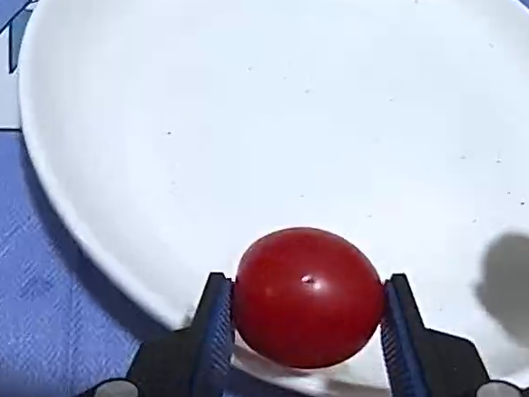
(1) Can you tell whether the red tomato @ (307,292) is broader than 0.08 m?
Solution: nope
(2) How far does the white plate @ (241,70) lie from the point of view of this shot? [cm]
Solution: 23.1 cm
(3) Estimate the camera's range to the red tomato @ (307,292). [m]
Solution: 0.107 m
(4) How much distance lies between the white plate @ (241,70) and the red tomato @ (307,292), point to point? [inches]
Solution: 5.6 in
